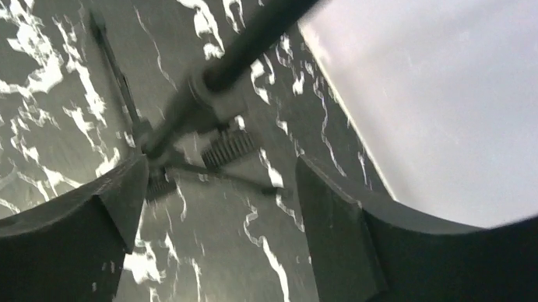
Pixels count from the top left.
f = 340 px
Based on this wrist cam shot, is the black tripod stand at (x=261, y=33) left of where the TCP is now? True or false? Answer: false
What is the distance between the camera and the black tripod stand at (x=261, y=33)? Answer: 3.2 in
